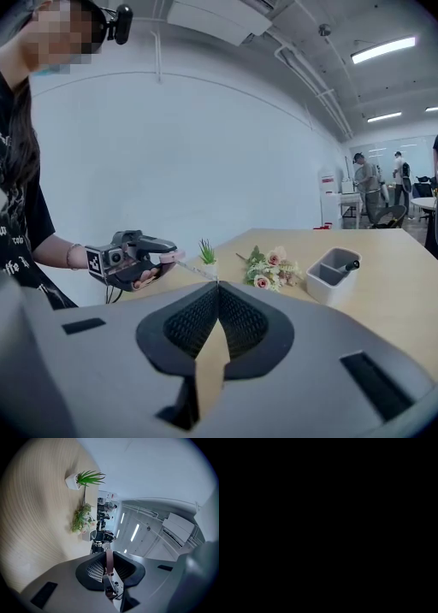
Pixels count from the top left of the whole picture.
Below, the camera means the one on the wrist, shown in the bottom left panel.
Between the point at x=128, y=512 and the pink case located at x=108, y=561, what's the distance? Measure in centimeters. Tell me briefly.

It comes to 556.1 cm.

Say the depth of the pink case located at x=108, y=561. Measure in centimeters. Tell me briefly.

I'd estimate 8.7 cm.

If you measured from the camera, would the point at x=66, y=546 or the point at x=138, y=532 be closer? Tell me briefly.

Closer: the point at x=66, y=546

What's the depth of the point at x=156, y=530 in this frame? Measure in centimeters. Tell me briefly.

I'd estimate 216.7 cm.

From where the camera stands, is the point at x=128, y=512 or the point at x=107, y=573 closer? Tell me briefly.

The point at x=107, y=573.

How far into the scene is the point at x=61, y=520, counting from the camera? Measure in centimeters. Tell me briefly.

The point at x=61, y=520 sits about 15.0 cm away.

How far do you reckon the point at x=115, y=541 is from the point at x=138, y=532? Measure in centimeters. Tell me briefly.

It comes to 243.0 cm.

